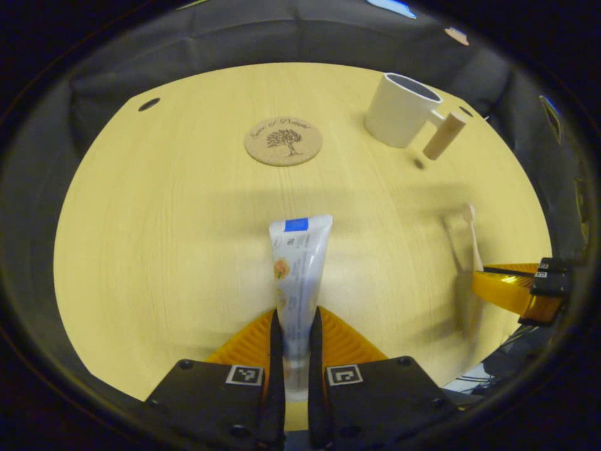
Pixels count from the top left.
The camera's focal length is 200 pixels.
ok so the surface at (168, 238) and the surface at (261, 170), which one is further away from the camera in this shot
the surface at (261, 170)
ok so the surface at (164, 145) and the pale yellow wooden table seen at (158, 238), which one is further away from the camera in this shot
the surface at (164, 145)
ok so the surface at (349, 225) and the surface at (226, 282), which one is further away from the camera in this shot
the surface at (349, 225)
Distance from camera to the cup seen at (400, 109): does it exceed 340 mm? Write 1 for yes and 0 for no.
0
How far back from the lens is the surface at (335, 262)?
roughly 180 mm
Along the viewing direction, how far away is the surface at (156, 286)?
roughly 158 mm
